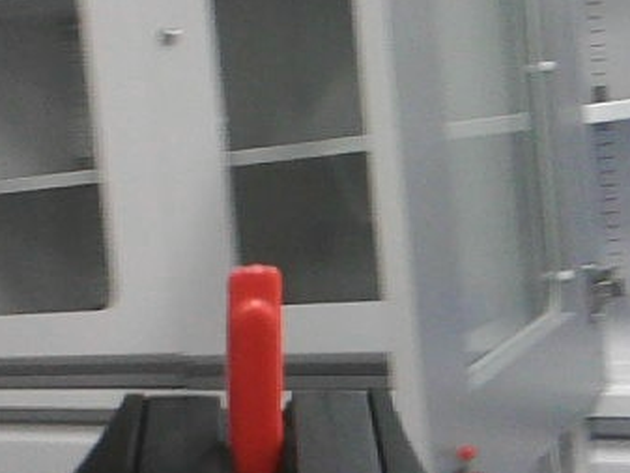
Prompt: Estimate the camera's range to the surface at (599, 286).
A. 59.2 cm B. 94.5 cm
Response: B

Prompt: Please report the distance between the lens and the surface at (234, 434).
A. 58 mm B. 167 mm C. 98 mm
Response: C

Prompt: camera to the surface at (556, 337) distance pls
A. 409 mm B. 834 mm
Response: B

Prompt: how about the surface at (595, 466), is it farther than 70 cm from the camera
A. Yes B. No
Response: A

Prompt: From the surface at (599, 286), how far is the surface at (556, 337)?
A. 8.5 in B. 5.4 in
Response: B

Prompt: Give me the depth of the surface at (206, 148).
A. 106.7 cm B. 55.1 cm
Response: A

